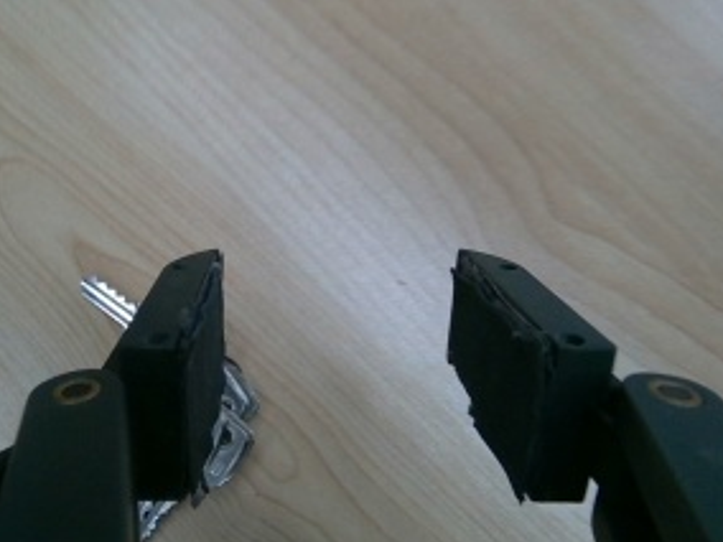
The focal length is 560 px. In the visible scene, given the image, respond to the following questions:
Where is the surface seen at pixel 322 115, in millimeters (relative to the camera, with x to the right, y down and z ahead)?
(-14, -54, 193)

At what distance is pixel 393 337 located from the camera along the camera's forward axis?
0.178 m

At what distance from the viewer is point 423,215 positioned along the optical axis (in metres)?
0.188

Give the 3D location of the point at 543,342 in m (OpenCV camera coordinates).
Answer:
(0.023, 0.009, 0.075)

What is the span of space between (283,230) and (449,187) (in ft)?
0.190

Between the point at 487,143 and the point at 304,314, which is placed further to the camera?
the point at 487,143

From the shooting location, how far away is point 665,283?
193mm

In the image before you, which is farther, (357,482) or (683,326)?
(683,326)

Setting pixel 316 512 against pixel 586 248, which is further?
pixel 586 248

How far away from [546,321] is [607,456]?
18mm

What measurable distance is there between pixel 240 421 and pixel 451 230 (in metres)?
0.092

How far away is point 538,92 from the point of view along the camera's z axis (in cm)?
20.3

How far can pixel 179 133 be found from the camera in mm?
185

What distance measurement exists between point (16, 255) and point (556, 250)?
0.178 metres

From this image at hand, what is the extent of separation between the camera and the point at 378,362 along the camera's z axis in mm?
176

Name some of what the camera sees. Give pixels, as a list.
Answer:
- keys (225, 428)

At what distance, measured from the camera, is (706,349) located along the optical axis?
0.620 feet

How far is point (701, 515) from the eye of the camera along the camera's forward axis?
0.054m
